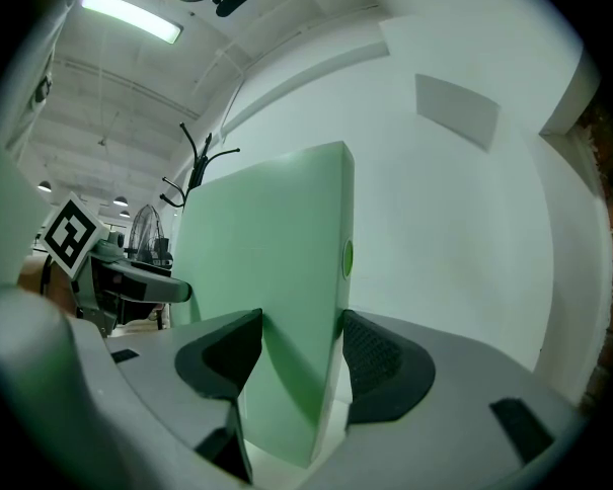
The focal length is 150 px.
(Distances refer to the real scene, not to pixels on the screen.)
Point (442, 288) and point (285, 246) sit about thirty-eight centimetres from each other.
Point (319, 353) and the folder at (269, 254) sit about seven centimetres from each other.
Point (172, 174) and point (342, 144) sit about three hundred thirty centimetres from each other.
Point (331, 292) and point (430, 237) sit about thirty-five centimetres from each other.
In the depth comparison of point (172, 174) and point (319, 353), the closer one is point (319, 353).
